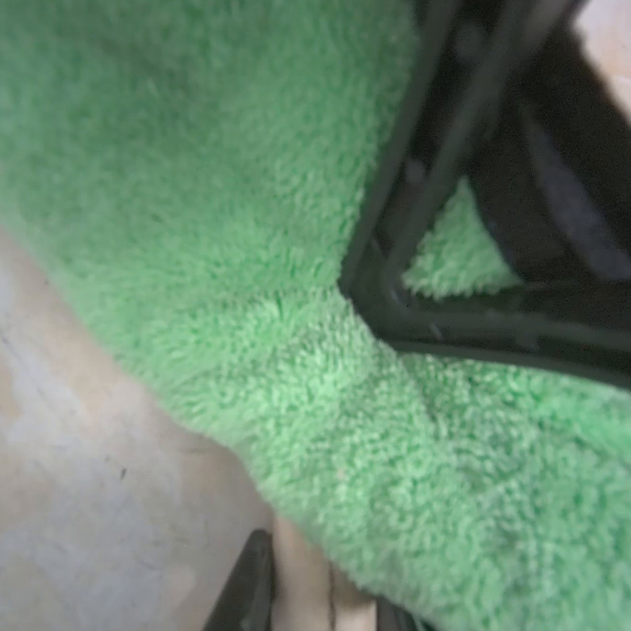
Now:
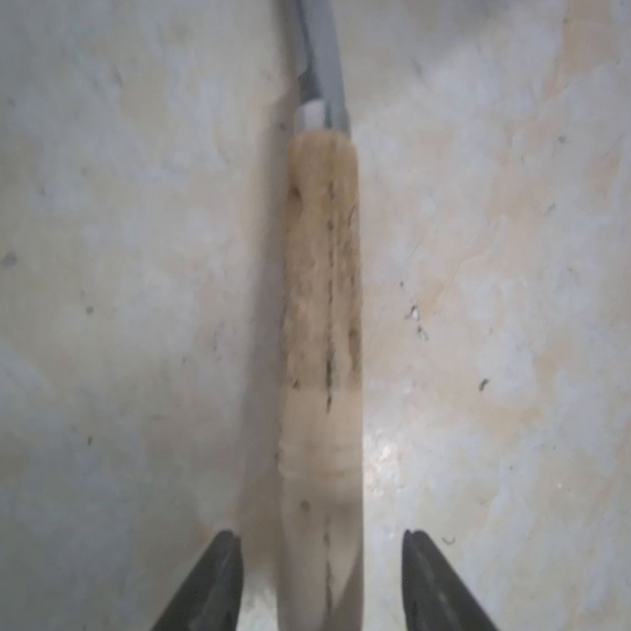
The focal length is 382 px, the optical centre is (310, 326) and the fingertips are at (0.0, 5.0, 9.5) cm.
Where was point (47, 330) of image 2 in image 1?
[87, 350]
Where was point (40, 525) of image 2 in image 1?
[61, 569]
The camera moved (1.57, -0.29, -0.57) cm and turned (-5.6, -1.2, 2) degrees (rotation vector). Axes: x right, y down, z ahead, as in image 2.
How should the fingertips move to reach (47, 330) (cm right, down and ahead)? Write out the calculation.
Match in image 1: (87, 350)
Lens distortion: small
Without the rotation = (87, 350) rotated by (5.6, 1.2, -2) degrees = (98, 320)
Disparity in x = 98 - 47 = 51 px
Pixels from centre = 98 - 310 = -212 px
Depth = (focal length × move right - pixels from centre × move ahead) / disparity = (382 × 1.57 - (-212) × (-0.57)) / 51 = (599.74 - 120.84) / 51 = 478.9 / 51 = 9.4 cm
Right of the camera = (x - centre x) × depth / focal length = (47 - 310) × 9.4 / 382 = -6.5 cm
Down from the camera = (y - centre y) × depth / focal length = (330 - 326) × 9.4 / 382 = 0.1 cm
From the fingertips = (right, down, depth) - fingertips = (-6.5, 0.1, 9.4) - (0.0, 5.0, 9.5) = (-6.5, -4.9, -0.1) cm
Between the fingers? no
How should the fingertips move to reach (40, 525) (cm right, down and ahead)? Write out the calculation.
Match in image 1: (61, 569)
Lens distortion: small
Without the rotation = (61, 569) rotated by (5.6, 1.2, -2) degrees = (93, 525)
Disparity in x = 93 - 40 = 53 px
Pixels from centre = 93 - 310 = -217 px
Depth = (focal length × move right - pixels from centre × move ahead) / disparity = (382 × 1.57 - (-217) × (-0.57)) / 53 = (599.74 - 123.69) / 53 = 476.05 / 53 = 9.0 cm
Right of the camera ≈ -6.4 cm
Down from the camera ≈ 4.4 cm
From the fingertips = (right, down, depth) - fingertips = (-6.4, 4.4, 9.0) - (0.0, 5.0, 9.5) = (-6.4, -0.6, -0.5) cm
Between the fingers? no
